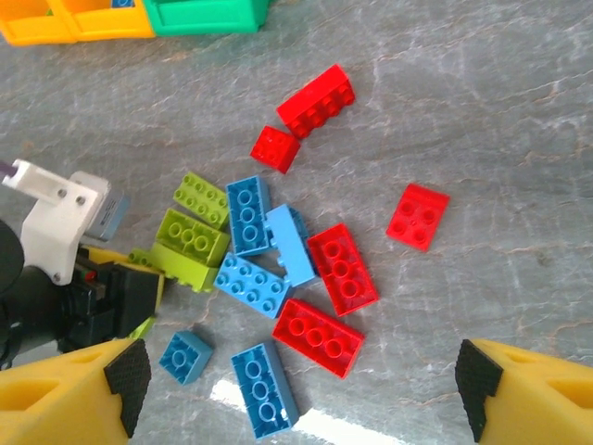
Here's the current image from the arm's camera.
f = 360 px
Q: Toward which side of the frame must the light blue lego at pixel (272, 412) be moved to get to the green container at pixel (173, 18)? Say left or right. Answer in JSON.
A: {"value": "left"}
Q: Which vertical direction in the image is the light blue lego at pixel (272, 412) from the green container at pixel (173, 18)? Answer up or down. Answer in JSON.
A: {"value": "down"}
